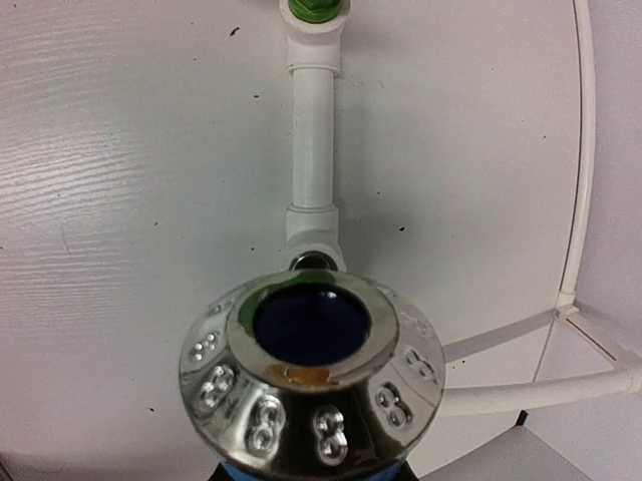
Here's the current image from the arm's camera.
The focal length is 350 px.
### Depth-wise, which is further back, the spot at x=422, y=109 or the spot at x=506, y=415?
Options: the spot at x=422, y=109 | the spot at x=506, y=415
the spot at x=506, y=415

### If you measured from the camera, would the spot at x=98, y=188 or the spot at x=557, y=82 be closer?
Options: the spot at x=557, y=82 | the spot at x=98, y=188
the spot at x=98, y=188

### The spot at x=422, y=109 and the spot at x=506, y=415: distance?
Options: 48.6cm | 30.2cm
48.6cm

